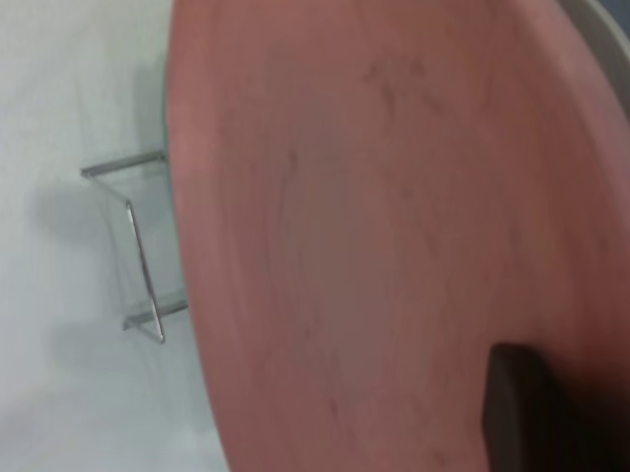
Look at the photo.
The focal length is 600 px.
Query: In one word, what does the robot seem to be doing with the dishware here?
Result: Racking
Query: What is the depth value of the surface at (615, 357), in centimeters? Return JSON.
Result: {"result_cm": 10}
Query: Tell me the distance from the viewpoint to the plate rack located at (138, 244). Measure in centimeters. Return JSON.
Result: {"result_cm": 35}
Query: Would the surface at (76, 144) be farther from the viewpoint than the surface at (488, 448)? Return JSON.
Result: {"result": true}
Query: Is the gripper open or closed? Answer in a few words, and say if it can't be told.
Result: Can't tell from this view
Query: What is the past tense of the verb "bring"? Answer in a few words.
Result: It is "brought"
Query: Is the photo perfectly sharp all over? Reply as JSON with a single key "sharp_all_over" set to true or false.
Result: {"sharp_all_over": false}
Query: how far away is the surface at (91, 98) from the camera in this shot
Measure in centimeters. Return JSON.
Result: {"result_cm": 33}
